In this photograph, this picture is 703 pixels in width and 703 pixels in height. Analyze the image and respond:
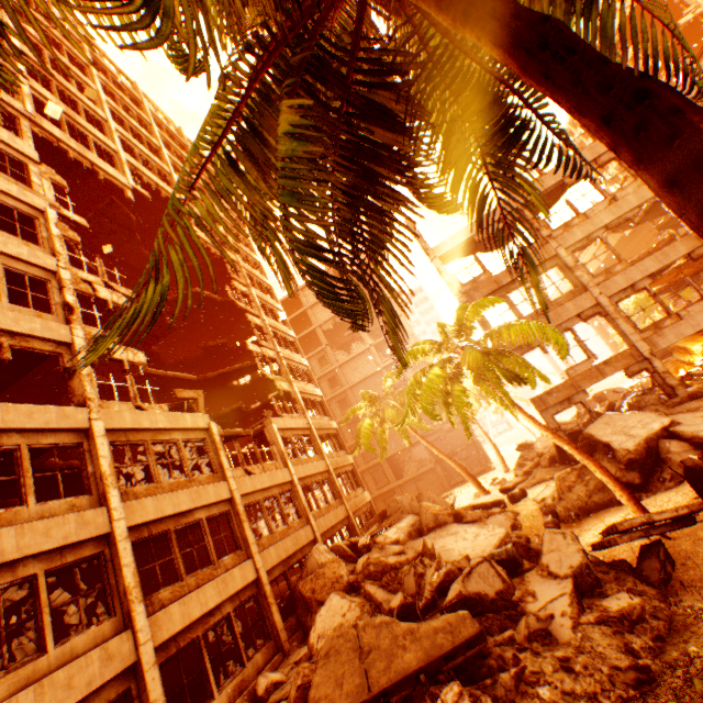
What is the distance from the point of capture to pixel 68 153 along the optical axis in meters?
17.0

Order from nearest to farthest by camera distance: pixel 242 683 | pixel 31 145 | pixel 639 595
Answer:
pixel 639 595
pixel 242 683
pixel 31 145

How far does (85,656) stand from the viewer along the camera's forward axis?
295 inches

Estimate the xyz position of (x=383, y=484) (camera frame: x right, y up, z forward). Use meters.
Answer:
(3.66, -15.06, 39.66)

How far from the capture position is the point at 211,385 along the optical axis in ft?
86.1

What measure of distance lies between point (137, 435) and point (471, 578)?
10.9 meters

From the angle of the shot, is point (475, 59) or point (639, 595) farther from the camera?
point (639, 595)

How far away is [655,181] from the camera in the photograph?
130cm

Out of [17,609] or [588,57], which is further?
[17,609]

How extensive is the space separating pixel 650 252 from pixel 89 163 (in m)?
36.7

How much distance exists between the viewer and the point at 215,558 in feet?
38.9

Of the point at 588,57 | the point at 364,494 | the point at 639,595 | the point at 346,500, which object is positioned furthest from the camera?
the point at 364,494

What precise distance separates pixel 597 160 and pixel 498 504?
17.6 meters

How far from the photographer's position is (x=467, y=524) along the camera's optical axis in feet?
48.8

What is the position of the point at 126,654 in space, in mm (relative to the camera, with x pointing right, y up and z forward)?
(-5212, -7022, 8156)

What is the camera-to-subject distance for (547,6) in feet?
8.34

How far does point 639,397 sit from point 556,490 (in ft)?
18.0

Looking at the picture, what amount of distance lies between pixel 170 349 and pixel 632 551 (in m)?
31.9

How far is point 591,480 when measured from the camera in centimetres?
1342

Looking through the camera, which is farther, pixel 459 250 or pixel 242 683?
pixel 459 250

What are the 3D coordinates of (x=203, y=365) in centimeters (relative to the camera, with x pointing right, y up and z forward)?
(-1230, -114, 2927)

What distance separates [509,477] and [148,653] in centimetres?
2096

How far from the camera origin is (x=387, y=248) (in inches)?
144
